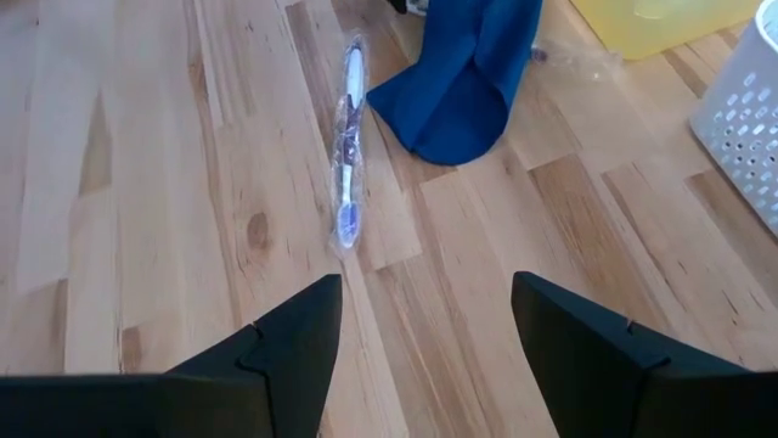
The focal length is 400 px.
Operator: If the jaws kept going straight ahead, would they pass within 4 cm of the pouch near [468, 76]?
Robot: No
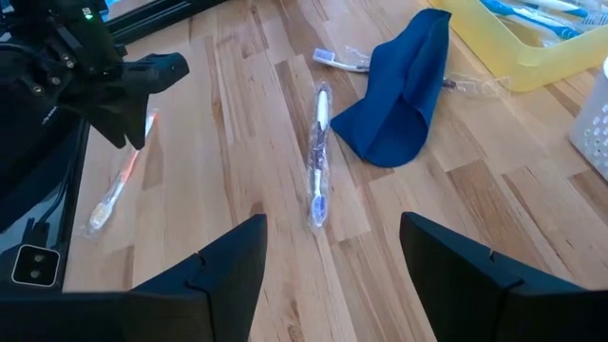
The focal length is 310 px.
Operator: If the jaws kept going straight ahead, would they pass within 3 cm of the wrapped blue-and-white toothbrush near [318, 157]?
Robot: No
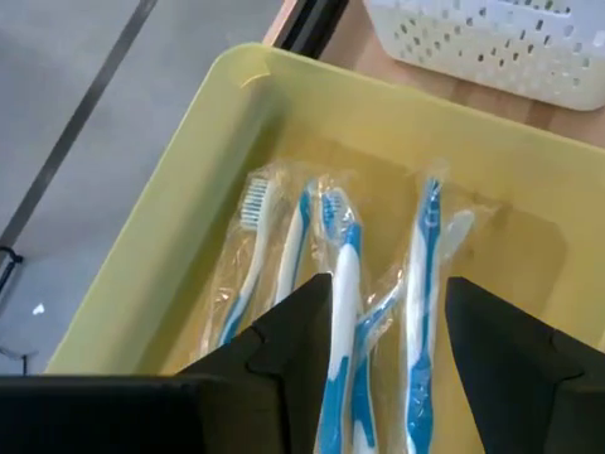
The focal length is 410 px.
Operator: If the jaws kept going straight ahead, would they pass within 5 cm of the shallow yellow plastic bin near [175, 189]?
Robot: No
